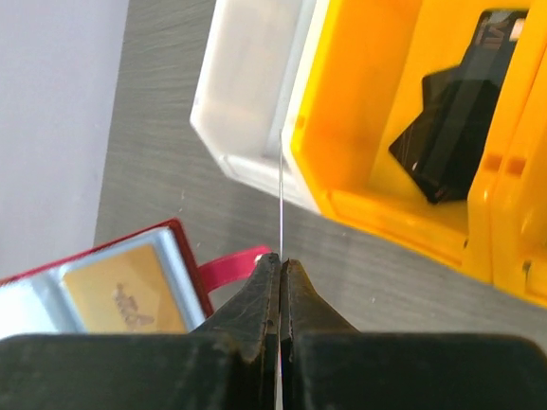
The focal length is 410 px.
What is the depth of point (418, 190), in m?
0.271
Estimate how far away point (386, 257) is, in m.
0.288
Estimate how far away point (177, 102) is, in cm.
50.0
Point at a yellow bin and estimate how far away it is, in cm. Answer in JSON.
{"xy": [394, 34], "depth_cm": 26.5}
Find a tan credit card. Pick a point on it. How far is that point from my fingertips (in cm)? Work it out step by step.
Where the fingertips would meet: pixel (281, 267), depth ≈ 14.9 cm
Tan credit card: pixel (118, 288), depth ≈ 25.1 cm
Forward = object depth - fingertip depth = 25.1 - 14.9 = 10.2 cm
Right of the fingertips ≈ -10.2 cm
Down from the fingertips ≈ 2.5 cm
Straight-line distance = √(forward² + right² + down²) = √(10.2² + (-10.2)² + 2.5²) = 14.6 cm
